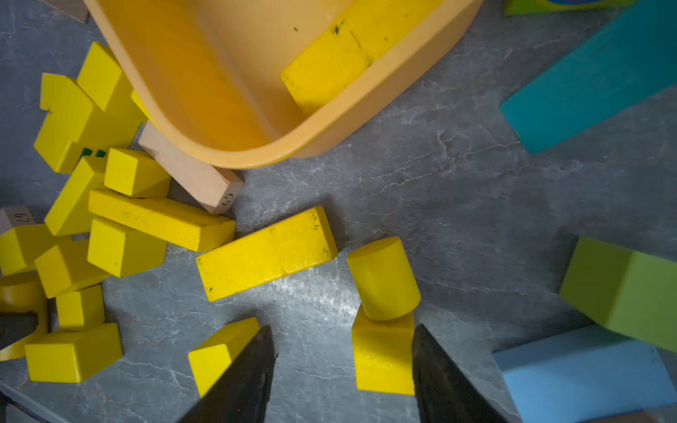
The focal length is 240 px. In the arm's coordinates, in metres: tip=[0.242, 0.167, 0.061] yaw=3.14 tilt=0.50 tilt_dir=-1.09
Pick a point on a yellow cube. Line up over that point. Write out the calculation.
Yellow cube: at (67, 356)
Spot straight below the gripper: (357, 302)
Error right in the image ≈ -0.210 m
Error up in the image ≈ -0.052 m
Image right, in the arm's axes = (cos(yaw), sin(yaw)) = (cos(3.14), sin(3.14)) = (-1.000, 0.002)
Image up, in the arm's axes = (-sin(yaw), cos(yaw)) = (-0.002, -1.000)
Move = error right × image right + error up × image up = -0.210 × (-1.000, 0.002) + (-0.052) × (-0.002, -1.000) = (0.210, 0.052) m
New position = tip + move = (0.242, 0.167) + (0.210, 0.052) = (0.452, 0.219) m
Distance to move = √(0.210² + 0.052²) = 0.216 m
Already lined up (within 0.02 m)? 0.216 ≥ 0.02, so no
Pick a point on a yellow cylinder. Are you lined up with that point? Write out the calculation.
Yellow cylinder: at (389, 291)
Spot straight below the gripper: (357, 302)
Error right in the image ≈ 0.018 m
Error up in the image ≈ 0.013 m
Image right, in the arm's axes = (cos(yaw), sin(yaw)) = (cos(3.14), sin(3.14)) = (-1.000, 0.002)
Image up, in the arm's axes = (-sin(yaw), cos(yaw)) = (-0.002, -1.000)
Move = error right × image right + error up × image up = 0.018 × (-1.000, 0.002) + 0.013 × (-0.002, -1.000) = (-0.018, -0.013) m
New position = tip + move = (0.242, 0.167) + (-0.018, -0.013) = (0.224, 0.154) m
Distance to move = √((-0.018)² + (-0.013)²) = 0.022 m
Lined up (within 0.02 m)? 0.022 ≥ 0.02, so no
